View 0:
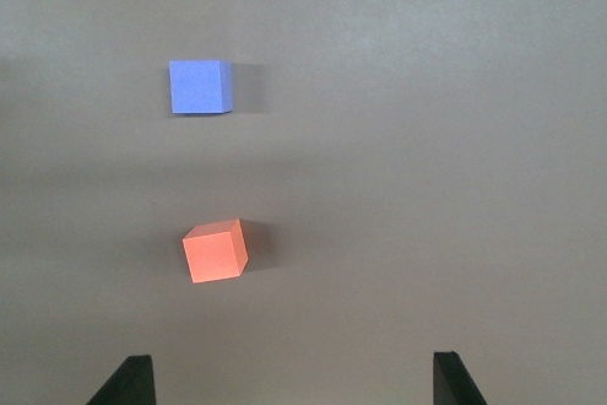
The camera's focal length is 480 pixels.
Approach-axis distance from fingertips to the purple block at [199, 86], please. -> 40.8 cm
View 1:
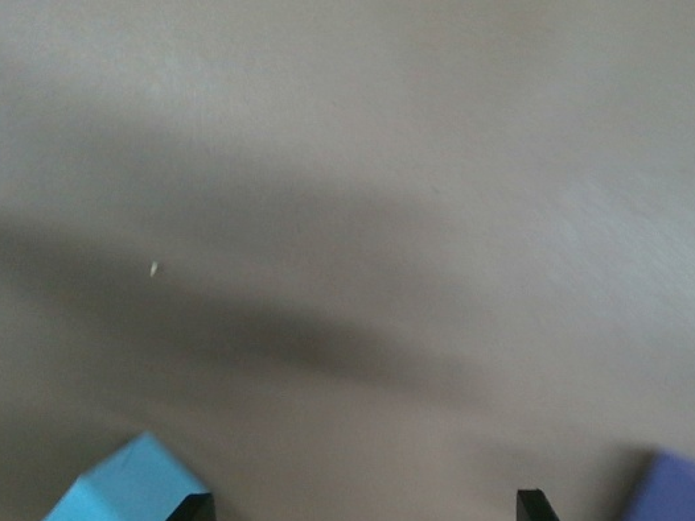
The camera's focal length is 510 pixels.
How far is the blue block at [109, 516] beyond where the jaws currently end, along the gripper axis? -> 8.0 cm
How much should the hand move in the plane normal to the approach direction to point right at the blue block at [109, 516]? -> left by 13.1 cm and down by 4.6 cm
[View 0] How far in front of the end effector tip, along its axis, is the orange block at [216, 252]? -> 42.5 cm
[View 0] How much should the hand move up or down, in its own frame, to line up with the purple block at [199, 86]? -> up by 13.2 cm
